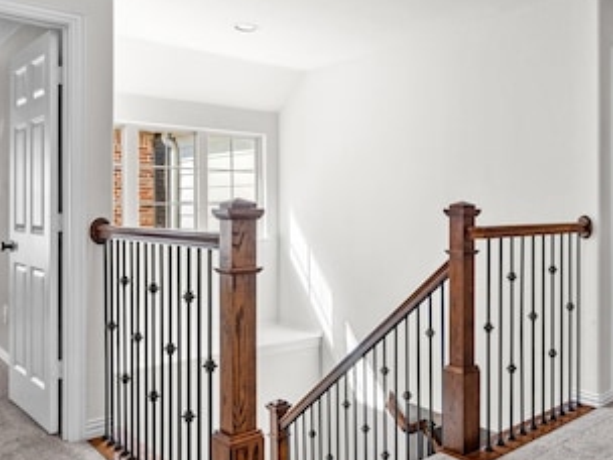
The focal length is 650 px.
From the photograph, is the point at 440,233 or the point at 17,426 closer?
the point at 17,426

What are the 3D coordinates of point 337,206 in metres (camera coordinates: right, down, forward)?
(0.31, -0.21, 5.85)

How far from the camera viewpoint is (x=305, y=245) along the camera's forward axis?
6.38 meters

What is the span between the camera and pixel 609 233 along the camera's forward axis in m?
3.61

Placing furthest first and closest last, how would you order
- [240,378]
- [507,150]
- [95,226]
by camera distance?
[507,150] → [95,226] → [240,378]

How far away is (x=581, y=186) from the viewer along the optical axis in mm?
3606

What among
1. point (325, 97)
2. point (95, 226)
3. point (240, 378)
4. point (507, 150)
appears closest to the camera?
point (240, 378)

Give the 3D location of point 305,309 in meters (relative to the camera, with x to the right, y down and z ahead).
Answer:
(0.03, 0.76, 6.41)

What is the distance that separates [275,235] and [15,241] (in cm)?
306

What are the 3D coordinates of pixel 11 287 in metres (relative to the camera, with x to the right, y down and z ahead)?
(-1.63, 0.32, 4.13)

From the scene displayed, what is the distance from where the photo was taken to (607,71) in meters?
3.49

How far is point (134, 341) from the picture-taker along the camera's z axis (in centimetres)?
315

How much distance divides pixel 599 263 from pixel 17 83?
3472mm

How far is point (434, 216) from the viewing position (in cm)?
480

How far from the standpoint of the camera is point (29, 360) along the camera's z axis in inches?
147

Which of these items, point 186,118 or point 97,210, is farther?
point 186,118

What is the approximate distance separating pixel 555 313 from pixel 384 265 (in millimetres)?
1737

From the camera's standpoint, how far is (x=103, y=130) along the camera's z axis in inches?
137

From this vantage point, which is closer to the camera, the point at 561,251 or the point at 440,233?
the point at 561,251

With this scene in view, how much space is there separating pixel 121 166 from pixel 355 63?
231 cm

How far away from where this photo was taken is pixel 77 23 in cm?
339

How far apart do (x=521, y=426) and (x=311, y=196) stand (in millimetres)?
3451

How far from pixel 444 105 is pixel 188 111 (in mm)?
2697
